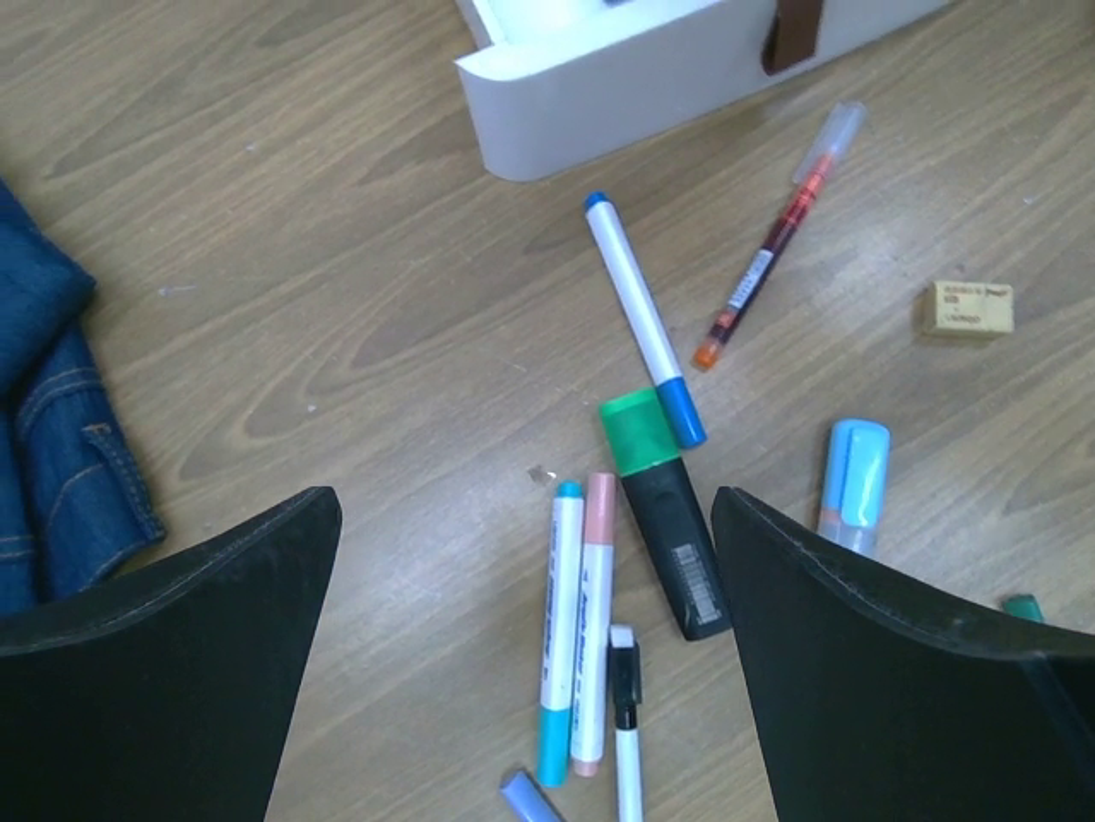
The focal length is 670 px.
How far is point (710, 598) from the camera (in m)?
0.27
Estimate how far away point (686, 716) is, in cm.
27.9
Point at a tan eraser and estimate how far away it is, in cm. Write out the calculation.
Position in the image: (965, 309)
Opposite edges: (964, 339), (968, 283)
Span in the image = √((968 - 964)² + (339 - 283)²) = 56 px
Actual span ≈ 2.4 cm
Depth = focal length × actual span / span in the image = 670 × 2.4 / 56 = 28.7 cm
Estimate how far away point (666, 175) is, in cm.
31.5
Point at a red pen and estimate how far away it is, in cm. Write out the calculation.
Position in the image: (779, 238)
Opposite edges: (701, 371), (854, 104)
Span in the image = √((854 - 701)² + (371 - 104)²) = 308 px
Actual span ≈ 14.5 cm
Depth = focal length × actual span / span in the image = 670 × 14.5 / 308 = 31.5 cm
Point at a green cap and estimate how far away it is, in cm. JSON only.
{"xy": [640, 432], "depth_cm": 28.2}
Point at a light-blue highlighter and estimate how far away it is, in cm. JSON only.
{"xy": [852, 480], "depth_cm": 27.4}
